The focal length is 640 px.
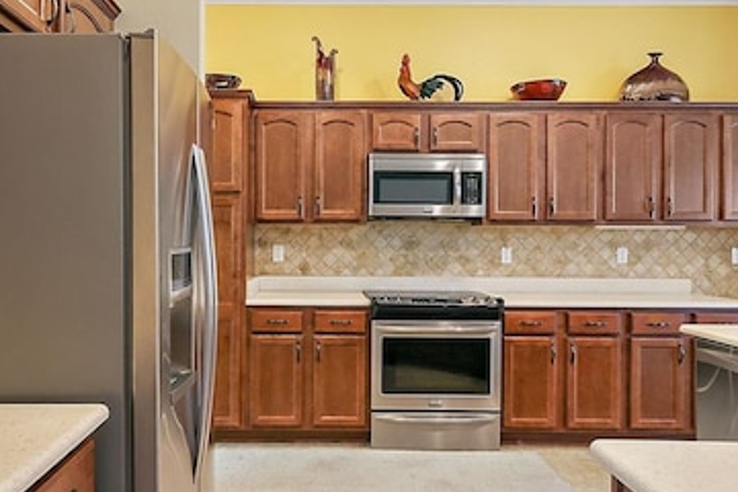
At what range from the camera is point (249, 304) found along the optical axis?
12.7 feet

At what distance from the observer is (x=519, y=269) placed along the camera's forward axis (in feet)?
15.1

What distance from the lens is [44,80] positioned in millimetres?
1431

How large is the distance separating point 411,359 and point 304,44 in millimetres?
2295

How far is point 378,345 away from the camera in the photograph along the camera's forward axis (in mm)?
3917

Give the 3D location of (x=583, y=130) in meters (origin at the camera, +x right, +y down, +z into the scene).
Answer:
(1.38, -0.76, 4.30)

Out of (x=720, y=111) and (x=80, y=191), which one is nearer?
(x=80, y=191)

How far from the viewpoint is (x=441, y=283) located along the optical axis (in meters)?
4.54

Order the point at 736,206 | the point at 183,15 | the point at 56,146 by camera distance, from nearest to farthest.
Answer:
the point at 56,146 < the point at 183,15 < the point at 736,206

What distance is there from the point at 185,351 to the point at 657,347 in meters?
3.29

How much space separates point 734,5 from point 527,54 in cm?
147

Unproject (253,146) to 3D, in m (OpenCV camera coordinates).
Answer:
(-0.76, -0.65, 4.08)

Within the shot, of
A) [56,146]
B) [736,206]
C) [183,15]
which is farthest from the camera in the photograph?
[736,206]

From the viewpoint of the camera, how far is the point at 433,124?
4.23 metres

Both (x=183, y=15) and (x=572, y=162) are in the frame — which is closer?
(x=183, y=15)

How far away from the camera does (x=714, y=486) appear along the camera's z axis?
1078mm

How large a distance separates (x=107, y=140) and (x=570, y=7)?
4016 millimetres

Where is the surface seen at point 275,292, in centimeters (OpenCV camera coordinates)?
(-65, 31, 433)

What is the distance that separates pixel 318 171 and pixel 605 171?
1.86m

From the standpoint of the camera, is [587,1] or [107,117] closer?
[107,117]

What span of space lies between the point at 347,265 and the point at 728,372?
2431 mm

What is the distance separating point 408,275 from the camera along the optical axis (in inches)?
179

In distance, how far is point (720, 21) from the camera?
4.69 m
